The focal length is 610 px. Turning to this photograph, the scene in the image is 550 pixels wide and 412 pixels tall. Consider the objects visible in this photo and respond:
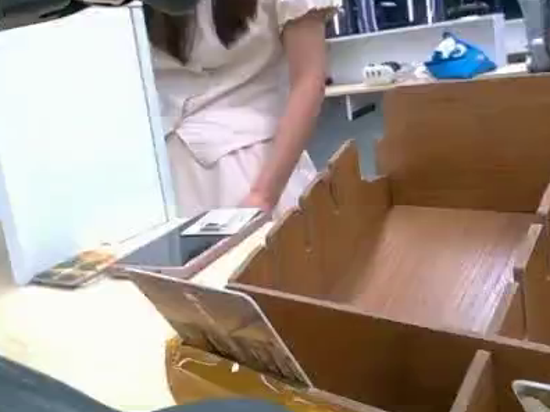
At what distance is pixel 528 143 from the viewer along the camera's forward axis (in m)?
0.272

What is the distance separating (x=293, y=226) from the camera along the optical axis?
248mm

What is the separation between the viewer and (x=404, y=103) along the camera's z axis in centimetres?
29.2

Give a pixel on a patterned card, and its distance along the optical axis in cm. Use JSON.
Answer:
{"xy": [221, 325], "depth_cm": 17.3}

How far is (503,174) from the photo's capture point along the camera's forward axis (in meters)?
0.282

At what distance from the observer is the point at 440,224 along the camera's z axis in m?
0.294

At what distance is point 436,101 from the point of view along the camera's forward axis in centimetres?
28.5

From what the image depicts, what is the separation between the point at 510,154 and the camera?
0.278 m

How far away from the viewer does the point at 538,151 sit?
0.271 metres
